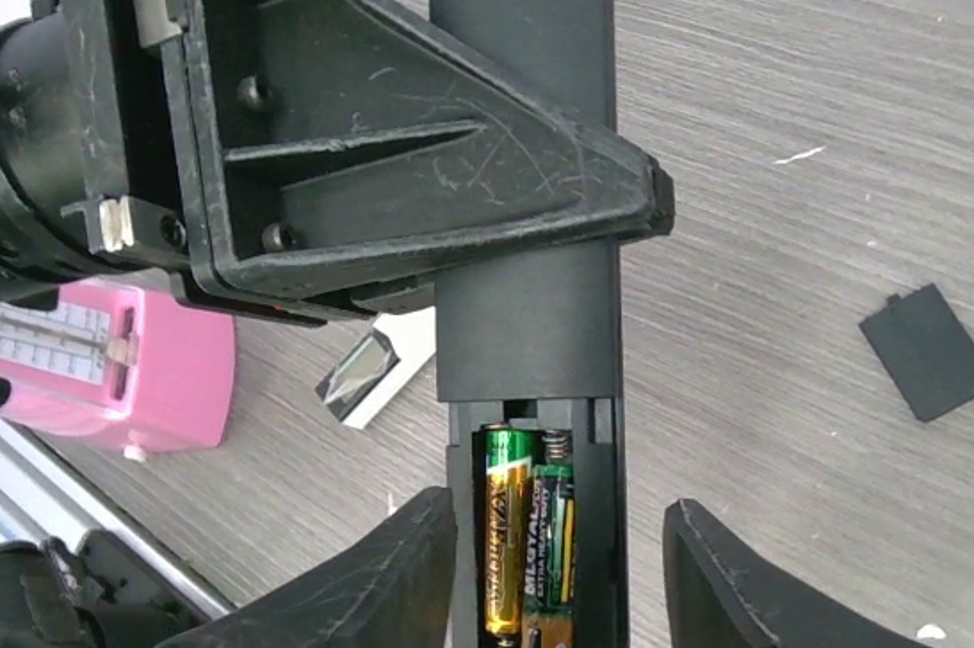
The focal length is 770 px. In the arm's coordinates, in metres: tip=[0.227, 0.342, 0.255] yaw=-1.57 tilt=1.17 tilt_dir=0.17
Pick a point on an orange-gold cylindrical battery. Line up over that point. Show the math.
Orange-gold cylindrical battery: at (508, 442)
Going straight down, the gripper lands at: (561, 516)
Error right in the picture ~ -0.009 m
Error up in the picture ~ 0.015 m
Picture right, in the arm's axes = (cos(yaw), sin(yaw)) = (cos(-1.57), sin(-1.57)) = (0.001, -1.000)
Picture up, in the arm's axes = (-sin(yaw), cos(yaw)) = (1.000, 0.001)
Move = error right * picture right + error up * picture up = -0.009 * (0.001, -1.000) + 0.015 * (1.000, 0.001) = (0.015, 0.009) m
Target = tip + move = (0.227, 0.342) + (0.015, 0.009) = (0.242, 0.351) m
Distance to move = sqrt(0.015**2 + 0.009**2) = 0.017 m
Lined up to begin with (within 0.02 m)? 0.017 < 0.02, so yes
